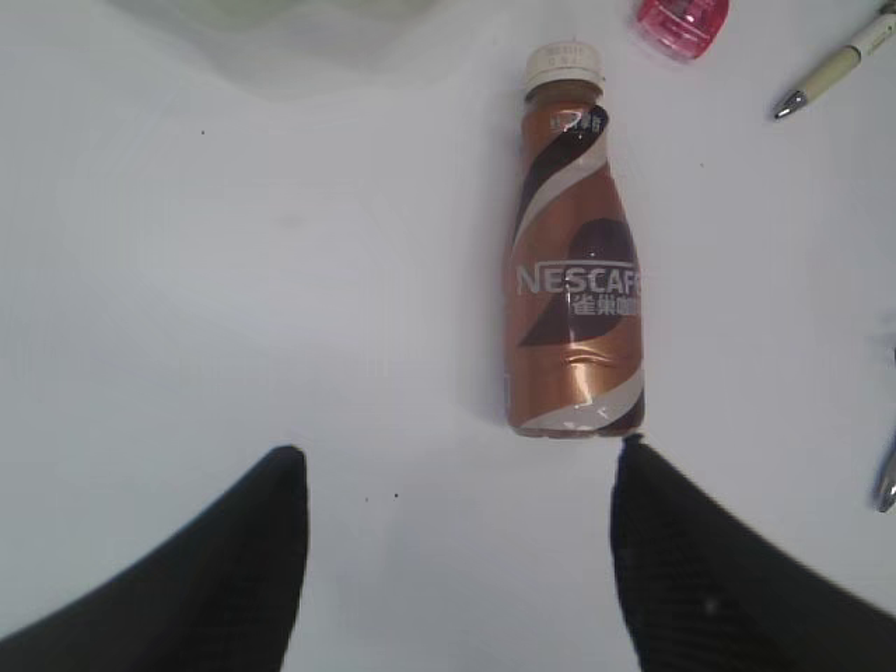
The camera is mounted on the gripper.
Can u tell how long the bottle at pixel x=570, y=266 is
In the real world, the longest dimension of the bottle at pixel x=570, y=266 is about 162 mm.
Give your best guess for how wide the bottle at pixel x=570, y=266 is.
The bottle at pixel x=570, y=266 is approximately 49 mm in width.
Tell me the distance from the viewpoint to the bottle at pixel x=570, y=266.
The photo places the bottle at pixel x=570, y=266 at a depth of 267 mm.
